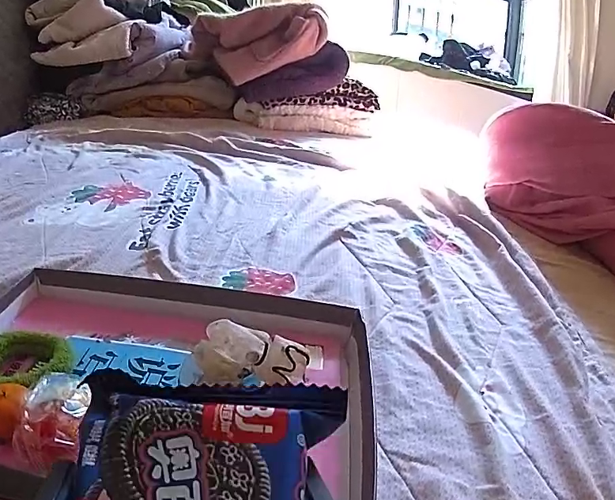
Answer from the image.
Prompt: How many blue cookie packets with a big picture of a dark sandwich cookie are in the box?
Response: There is one blue cookie packet.

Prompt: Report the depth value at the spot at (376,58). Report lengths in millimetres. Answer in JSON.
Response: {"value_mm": 2735}

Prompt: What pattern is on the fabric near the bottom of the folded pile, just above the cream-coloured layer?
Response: It has a leopard-print pattern of dark spots.

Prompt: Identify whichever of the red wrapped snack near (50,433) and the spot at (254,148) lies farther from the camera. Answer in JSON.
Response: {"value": "spot at (254,148)"}

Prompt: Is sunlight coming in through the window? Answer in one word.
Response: Yes

